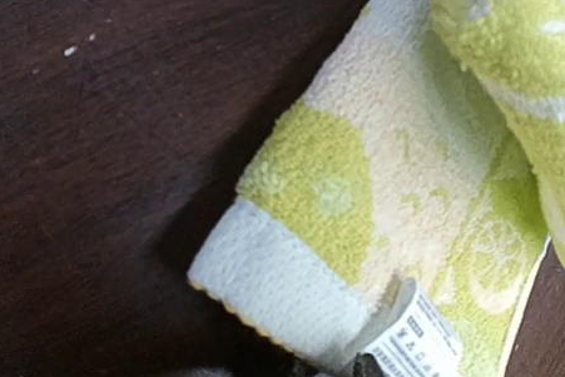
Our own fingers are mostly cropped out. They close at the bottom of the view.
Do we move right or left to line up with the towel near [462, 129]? I'd say right.
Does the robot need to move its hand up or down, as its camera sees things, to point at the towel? That's a move up.
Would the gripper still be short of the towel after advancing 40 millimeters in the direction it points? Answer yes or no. yes
